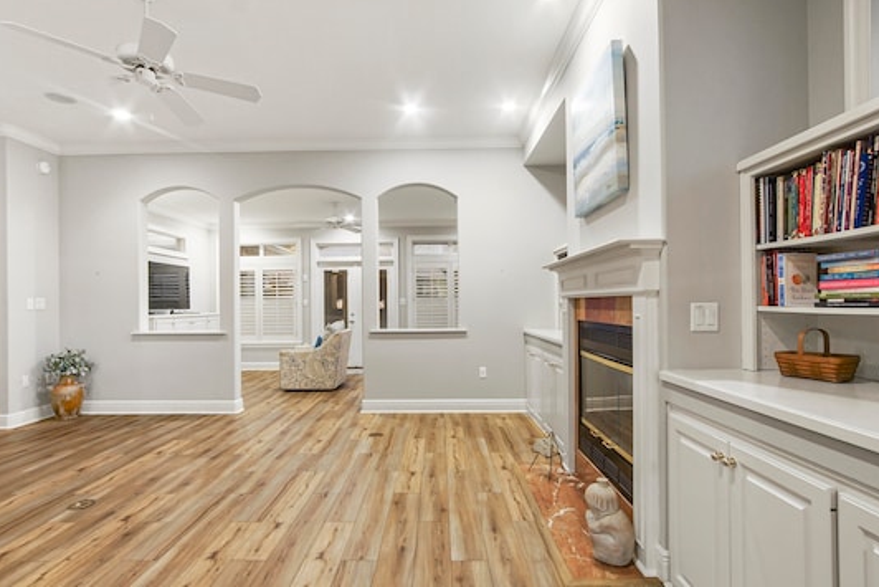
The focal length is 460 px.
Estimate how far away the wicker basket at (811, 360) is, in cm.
159.2
